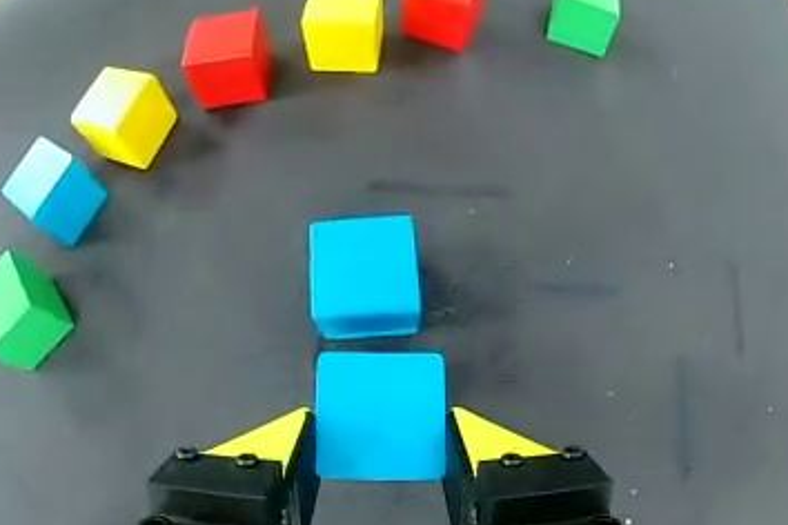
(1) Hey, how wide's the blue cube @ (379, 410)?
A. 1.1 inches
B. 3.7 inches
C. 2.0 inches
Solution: A. 1.1 inches
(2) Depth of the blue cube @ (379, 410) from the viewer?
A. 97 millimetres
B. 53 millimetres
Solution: A. 97 millimetres
